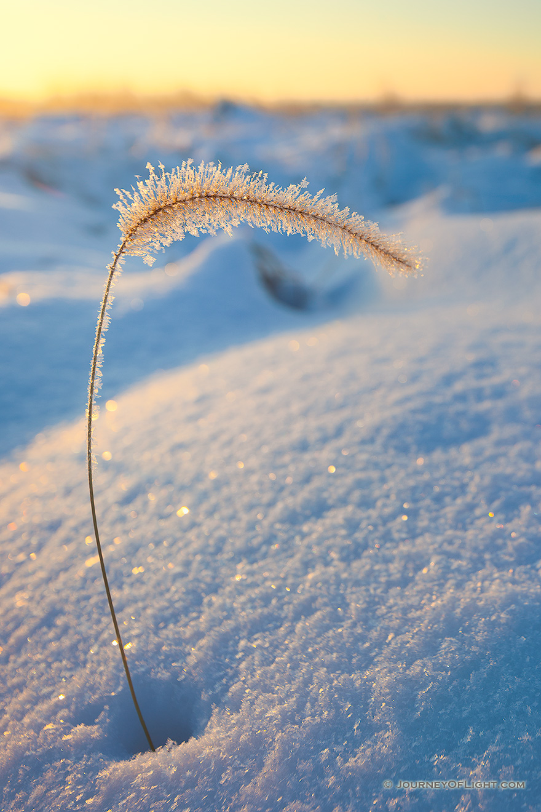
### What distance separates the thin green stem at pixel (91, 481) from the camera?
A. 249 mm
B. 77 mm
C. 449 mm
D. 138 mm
D.

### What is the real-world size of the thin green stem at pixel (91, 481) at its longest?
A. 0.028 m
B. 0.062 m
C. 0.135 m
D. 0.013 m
C.

